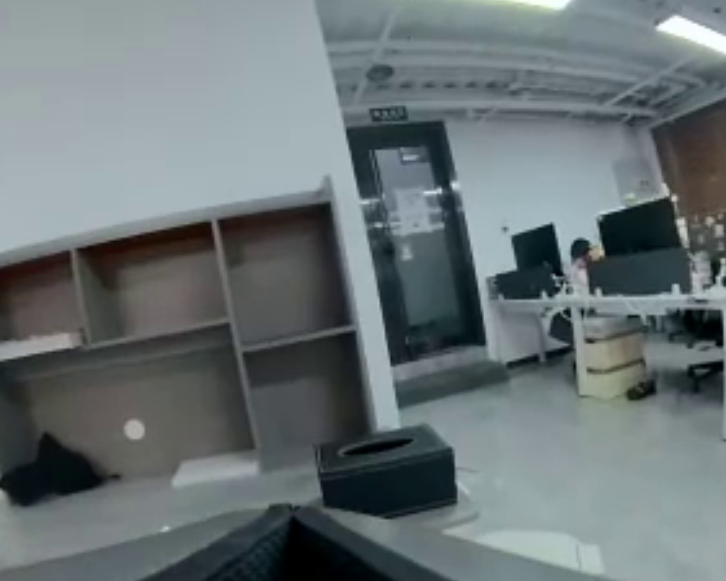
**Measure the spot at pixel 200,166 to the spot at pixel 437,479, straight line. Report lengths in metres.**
0.85 metres

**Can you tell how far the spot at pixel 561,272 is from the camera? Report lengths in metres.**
3.17 metres

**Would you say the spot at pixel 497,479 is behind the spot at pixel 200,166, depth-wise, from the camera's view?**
yep

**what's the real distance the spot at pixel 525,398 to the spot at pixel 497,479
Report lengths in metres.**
1.40 metres

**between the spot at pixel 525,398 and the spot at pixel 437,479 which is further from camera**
the spot at pixel 525,398

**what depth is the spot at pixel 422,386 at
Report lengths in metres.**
3.60 metres

